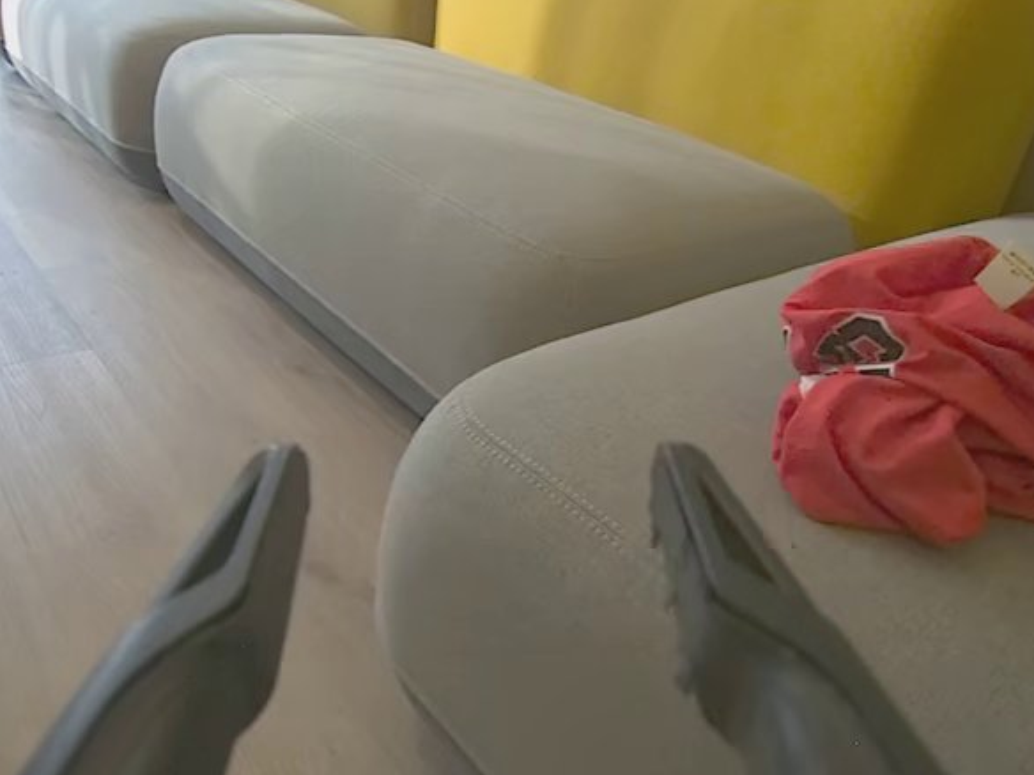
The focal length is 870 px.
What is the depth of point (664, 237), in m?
0.925
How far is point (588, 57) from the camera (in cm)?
150.1
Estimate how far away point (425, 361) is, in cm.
102.8
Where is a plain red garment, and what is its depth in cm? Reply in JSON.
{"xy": [969, 413], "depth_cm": 43.4}
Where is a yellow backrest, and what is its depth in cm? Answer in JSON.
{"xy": [841, 41], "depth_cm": 115.7}
